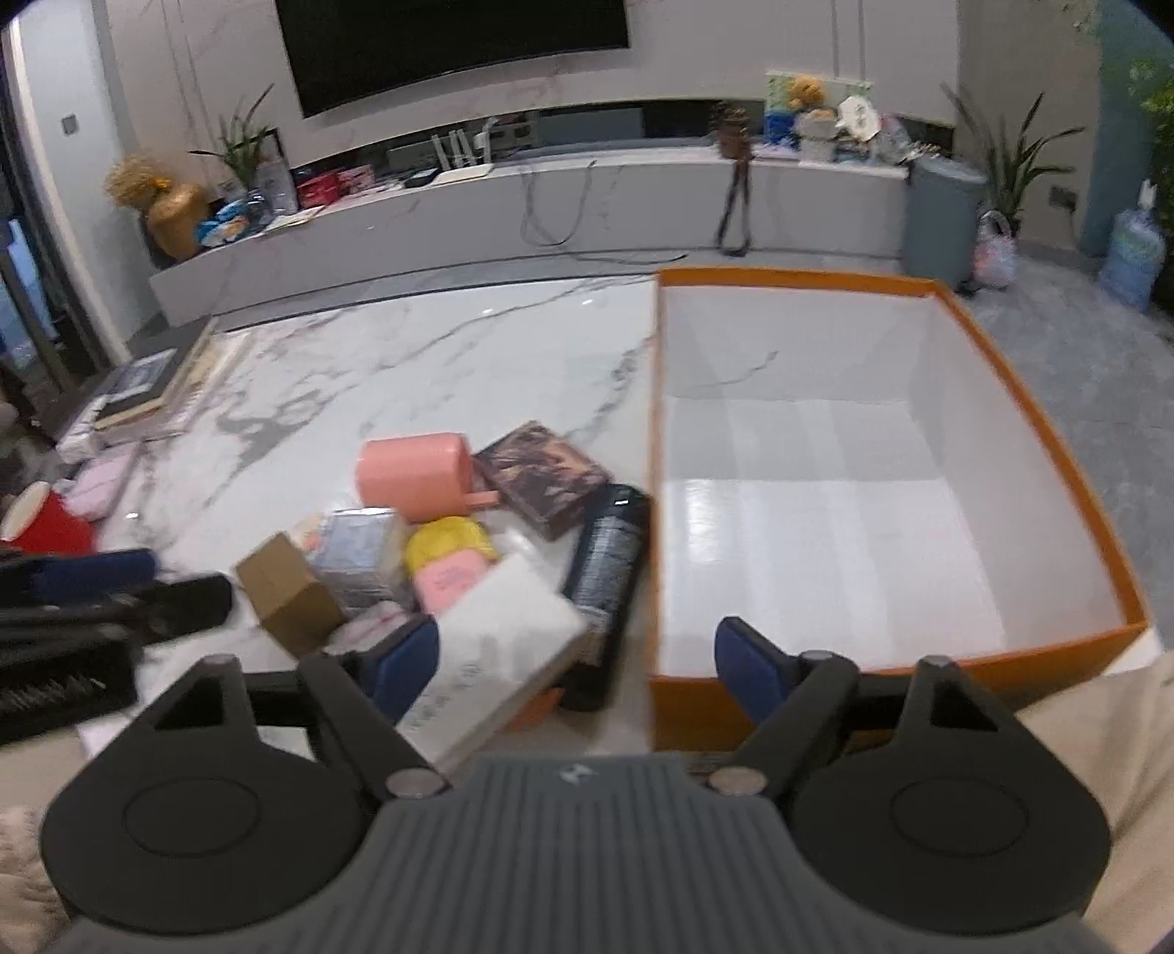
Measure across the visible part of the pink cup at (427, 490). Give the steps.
Physical size ≈ 5.7 cm
Edges: (421, 435), (431, 522)
Size in the image = √((431 − 421)² + (522 − 435)²) = 88 px
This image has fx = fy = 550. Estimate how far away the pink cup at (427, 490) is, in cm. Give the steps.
Depth = focal length × physical size / size in the image = 550 × 5.7 / 88 = 35.6 cm
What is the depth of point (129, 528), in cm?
42.2
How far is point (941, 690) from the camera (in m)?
0.072
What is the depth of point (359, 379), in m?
0.528
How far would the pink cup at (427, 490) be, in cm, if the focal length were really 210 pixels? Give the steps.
Depth = focal length × physical size / size in the image = 210 × 5.7 / 88 = 13.6 cm
